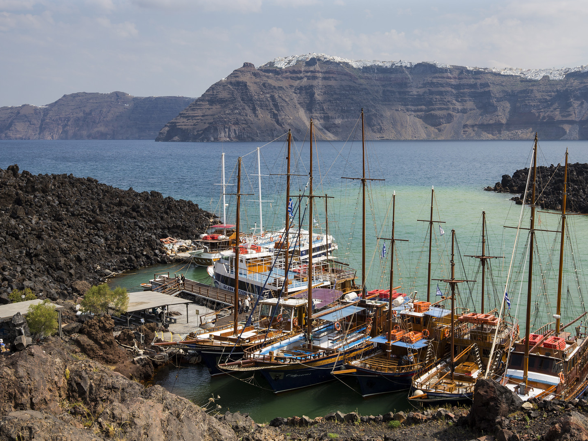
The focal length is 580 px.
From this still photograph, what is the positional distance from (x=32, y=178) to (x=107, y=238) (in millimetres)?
15329

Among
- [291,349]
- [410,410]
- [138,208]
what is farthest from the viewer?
[138,208]

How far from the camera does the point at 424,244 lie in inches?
2092

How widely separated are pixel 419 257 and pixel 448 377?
25963 millimetres

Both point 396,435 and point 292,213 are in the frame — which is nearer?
point 396,435

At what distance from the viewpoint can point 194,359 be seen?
30991 millimetres

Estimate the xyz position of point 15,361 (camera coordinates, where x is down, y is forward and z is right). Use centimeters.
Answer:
(309, 1328, -608)

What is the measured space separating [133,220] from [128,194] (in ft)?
35.9

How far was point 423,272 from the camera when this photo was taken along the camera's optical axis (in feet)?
152

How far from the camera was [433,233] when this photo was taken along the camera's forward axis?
5978cm

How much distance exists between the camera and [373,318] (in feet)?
99.8

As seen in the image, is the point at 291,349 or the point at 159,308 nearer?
the point at 291,349

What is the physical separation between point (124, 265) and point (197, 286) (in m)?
13.0

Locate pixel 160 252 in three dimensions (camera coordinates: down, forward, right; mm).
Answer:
(3116, 57700, -12891)

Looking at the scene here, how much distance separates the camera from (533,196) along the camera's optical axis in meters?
22.9

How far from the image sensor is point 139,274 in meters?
52.3

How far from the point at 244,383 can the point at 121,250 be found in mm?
30735

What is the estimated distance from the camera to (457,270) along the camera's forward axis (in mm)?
47111

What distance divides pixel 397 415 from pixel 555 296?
23.7 metres

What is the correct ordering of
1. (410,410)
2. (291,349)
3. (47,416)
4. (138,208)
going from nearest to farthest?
(47,416) → (410,410) → (291,349) → (138,208)

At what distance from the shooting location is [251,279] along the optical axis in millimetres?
40961

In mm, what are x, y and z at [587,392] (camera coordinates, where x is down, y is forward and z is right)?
(7621, 24398, 12972)

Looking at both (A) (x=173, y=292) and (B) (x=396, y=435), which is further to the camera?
(A) (x=173, y=292)
